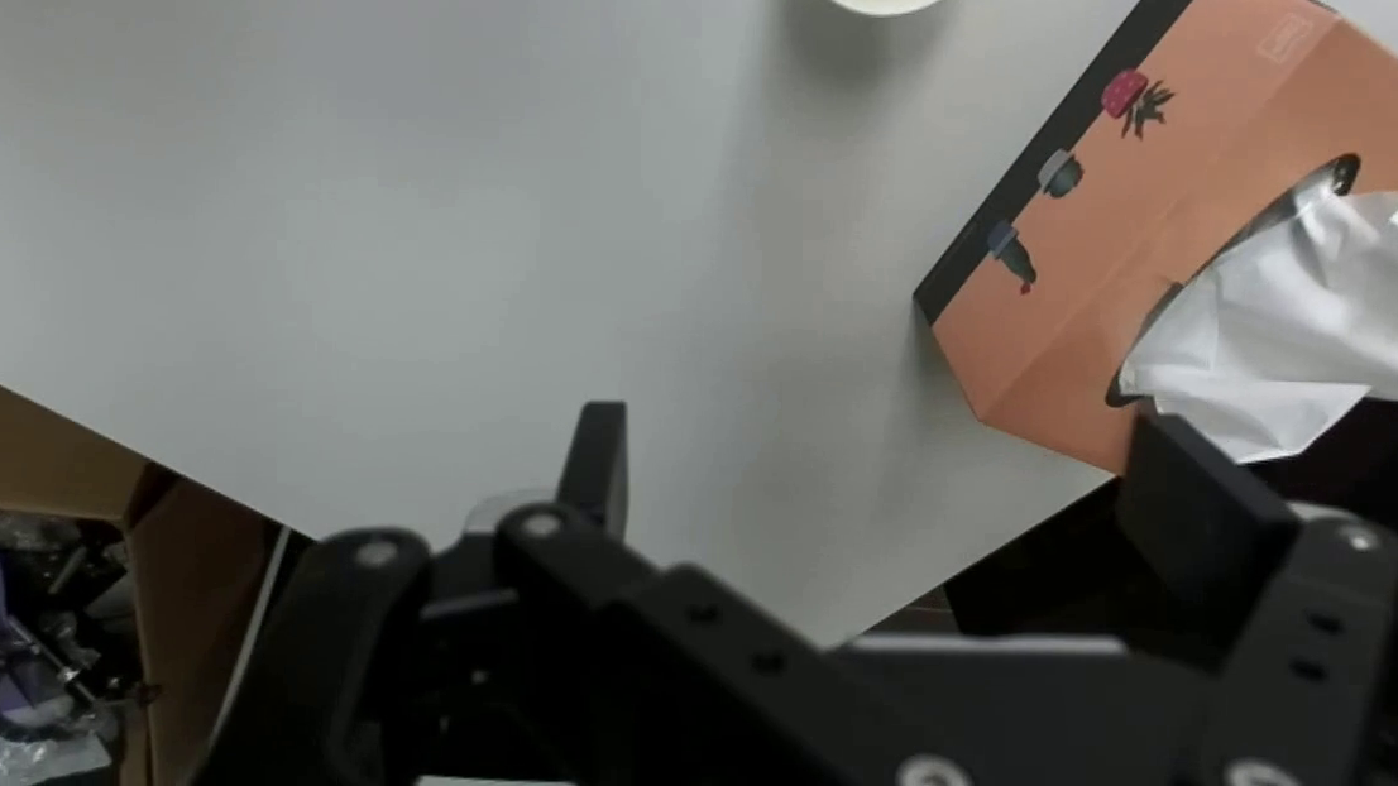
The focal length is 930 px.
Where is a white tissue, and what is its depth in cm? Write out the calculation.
Position in the image: (1316, 322)
Edges: (1230, 247), (1353, 405)
Span in the image = √((1353 − 1230)² + (405 − 247)²) = 200 px
Physical span ≈ 9.1 cm
Depth = focal length × physical span ÷ span in the image = 930 × 9.1 ÷ 200 = 42.3 cm
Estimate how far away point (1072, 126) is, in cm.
50.0
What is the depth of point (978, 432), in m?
0.667
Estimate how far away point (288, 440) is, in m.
0.600
